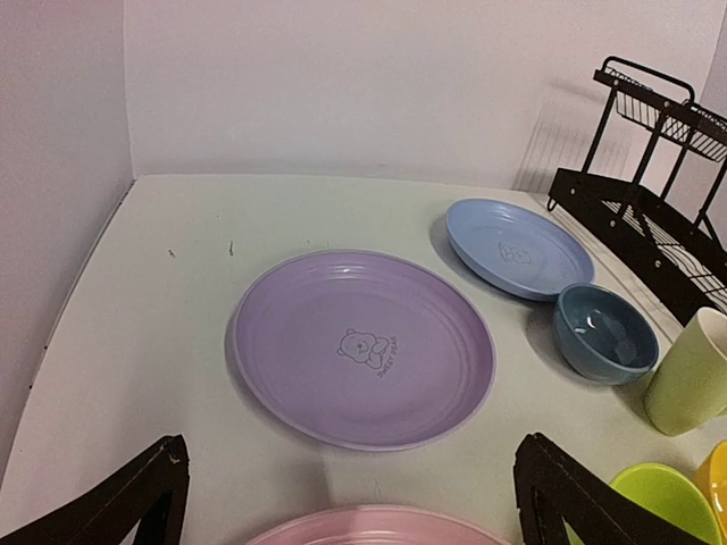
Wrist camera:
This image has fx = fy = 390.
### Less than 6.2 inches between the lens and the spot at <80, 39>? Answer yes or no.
no

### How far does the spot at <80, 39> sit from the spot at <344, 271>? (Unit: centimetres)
37.9 centimetres

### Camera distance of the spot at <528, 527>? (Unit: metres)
0.079 metres

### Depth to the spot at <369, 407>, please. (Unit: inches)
10.4 inches

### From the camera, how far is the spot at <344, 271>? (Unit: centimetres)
37.0 centimetres

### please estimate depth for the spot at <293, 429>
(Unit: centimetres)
24.1 centimetres

